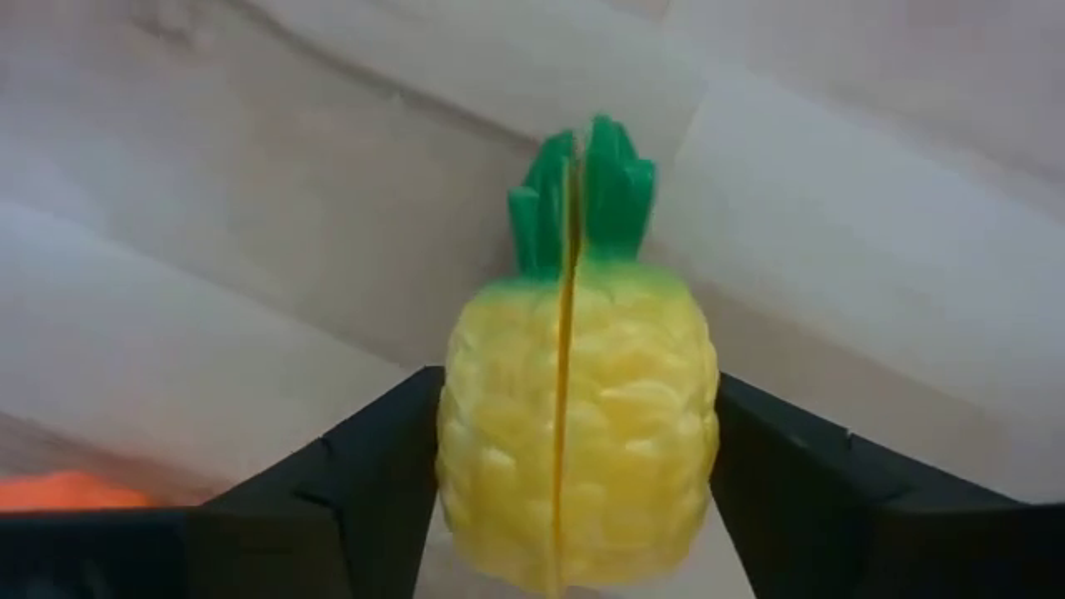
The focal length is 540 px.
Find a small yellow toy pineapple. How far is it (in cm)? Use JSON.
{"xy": [573, 415], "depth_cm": 8.0}
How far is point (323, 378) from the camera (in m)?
0.119
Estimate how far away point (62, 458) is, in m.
0.121
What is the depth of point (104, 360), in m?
0.118
